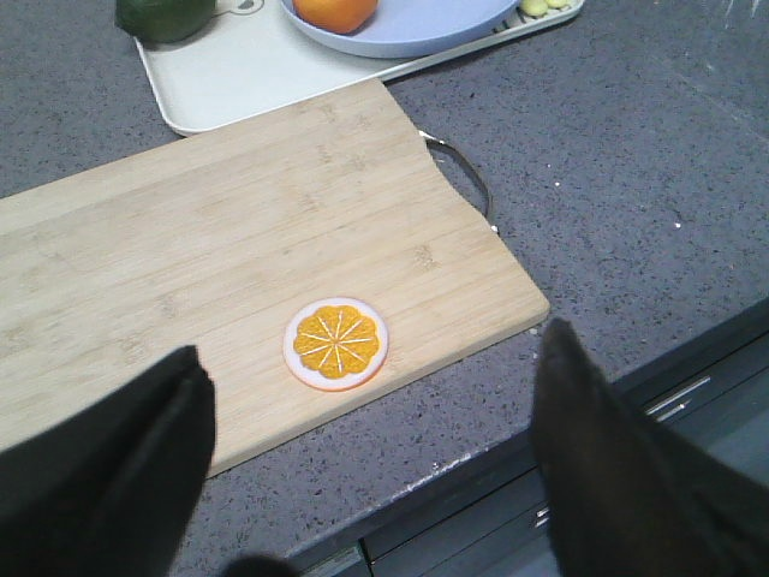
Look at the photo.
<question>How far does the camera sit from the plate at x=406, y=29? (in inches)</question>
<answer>20.7 inches</answer>
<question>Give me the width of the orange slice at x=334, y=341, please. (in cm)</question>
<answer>5.7 centimeters</answer>
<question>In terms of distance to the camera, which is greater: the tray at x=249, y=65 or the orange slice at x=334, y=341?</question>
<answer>the tray</answer>
